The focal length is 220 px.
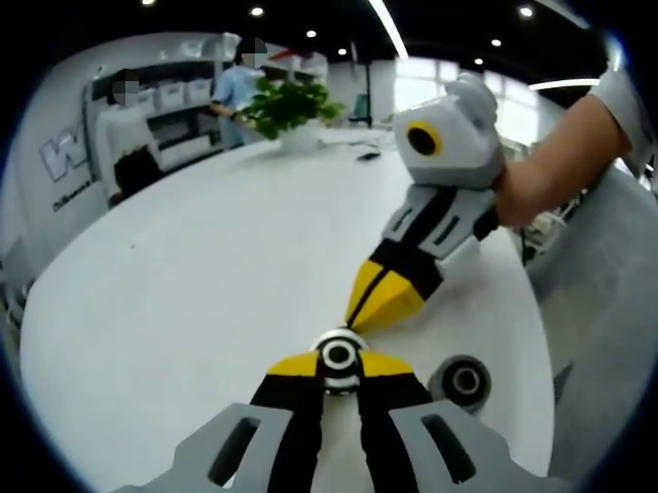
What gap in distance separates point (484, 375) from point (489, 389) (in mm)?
11

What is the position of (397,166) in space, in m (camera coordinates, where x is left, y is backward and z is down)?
(-0.168, -0.537, -0.230)

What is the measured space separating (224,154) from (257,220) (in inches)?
36.23

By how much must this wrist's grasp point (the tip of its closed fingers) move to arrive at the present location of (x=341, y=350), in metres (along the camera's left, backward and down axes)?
(-0.001, -0.013, 0.004)

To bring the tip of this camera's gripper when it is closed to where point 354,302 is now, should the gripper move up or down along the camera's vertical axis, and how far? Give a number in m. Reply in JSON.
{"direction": "up", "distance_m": 0.024}

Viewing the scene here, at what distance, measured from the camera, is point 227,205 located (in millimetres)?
364

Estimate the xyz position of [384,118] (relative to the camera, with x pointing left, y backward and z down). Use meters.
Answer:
(-1.035, -3.884, -2.810)

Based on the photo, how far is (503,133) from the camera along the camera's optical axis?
292.0cm

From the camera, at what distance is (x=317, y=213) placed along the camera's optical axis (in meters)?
0.315

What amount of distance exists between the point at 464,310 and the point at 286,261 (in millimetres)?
181

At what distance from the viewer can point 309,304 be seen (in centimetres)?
17.9

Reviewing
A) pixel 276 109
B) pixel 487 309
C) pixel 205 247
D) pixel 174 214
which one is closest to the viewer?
pixel 487 309

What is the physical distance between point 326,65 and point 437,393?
4975mm

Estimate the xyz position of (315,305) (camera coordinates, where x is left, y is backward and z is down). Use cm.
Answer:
(1.6, -17.8, 4.4)

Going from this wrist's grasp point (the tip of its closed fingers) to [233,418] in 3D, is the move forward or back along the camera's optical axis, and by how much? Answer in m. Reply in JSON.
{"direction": "back", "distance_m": 0.068}

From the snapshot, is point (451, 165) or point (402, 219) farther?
point (402, 219)

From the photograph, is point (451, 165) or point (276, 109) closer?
point (451, 165)

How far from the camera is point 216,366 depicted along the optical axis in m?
0.128

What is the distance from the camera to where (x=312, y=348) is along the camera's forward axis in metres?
0.131

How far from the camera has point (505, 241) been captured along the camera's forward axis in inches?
9.63

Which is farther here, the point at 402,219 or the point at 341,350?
the point at 402,219

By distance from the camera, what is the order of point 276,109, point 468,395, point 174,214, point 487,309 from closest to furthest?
point 468,395 < point 487,309 < point 174,214 < point 276,109

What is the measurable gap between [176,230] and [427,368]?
1.303 feet

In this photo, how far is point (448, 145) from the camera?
0.373 feet

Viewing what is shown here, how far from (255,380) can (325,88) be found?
830mm

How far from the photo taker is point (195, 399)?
104mm

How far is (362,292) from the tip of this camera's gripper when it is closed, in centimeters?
4.6
